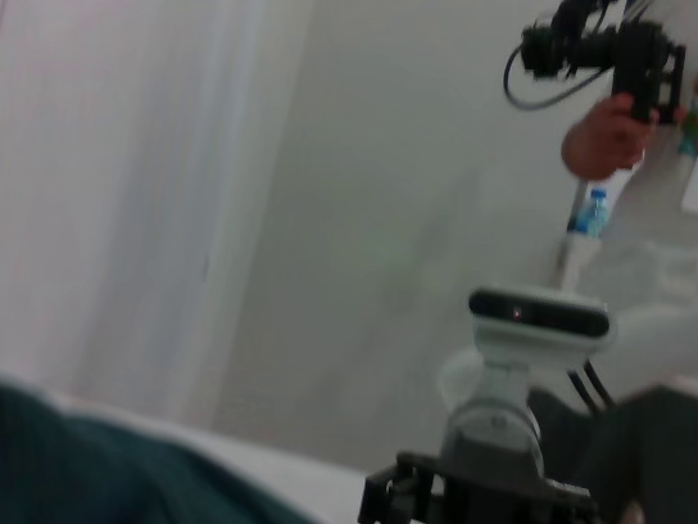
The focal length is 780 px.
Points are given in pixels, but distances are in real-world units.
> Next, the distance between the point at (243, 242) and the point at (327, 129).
about 0.34 meters
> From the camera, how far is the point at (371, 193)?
about 1.79 meters
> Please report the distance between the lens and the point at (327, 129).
about 1.78 meters
